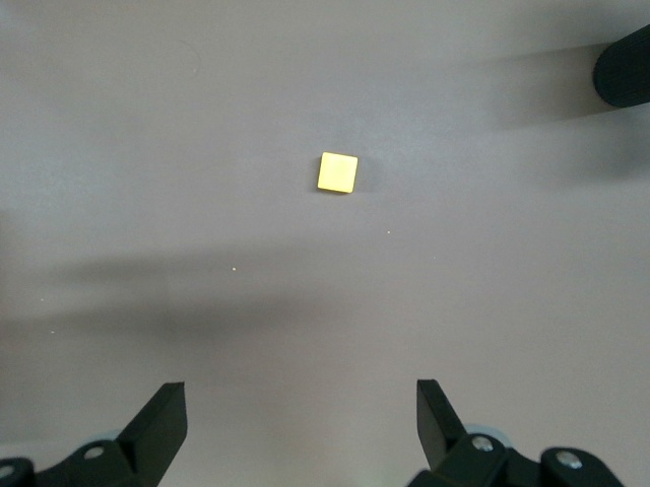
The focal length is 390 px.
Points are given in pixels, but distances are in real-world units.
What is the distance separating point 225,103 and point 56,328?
1.481 ft

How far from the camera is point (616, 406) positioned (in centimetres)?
64.3

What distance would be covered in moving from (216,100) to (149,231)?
0.735 feet

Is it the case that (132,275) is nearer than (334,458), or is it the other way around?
(132,275)

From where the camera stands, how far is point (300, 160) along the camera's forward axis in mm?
588

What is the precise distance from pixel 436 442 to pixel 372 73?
54.3 centimetres

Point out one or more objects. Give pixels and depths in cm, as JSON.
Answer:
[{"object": "yellow block", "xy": [337, 172], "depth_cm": 53.9}]

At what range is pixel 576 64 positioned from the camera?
0.56 metres

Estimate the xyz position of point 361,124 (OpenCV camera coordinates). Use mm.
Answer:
(49, -179, 579)

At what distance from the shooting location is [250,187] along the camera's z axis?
0.59 m

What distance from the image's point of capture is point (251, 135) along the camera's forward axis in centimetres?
58.3

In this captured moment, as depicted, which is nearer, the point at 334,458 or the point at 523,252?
the point at 523,252

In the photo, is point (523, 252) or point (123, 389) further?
point (123, 389)

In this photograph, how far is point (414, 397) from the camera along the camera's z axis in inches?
25.28

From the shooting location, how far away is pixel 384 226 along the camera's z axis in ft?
1.97

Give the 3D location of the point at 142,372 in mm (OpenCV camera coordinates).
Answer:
(-303, 210, 640)

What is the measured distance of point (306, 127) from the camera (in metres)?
0.58

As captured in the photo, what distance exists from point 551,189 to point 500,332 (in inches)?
9.28
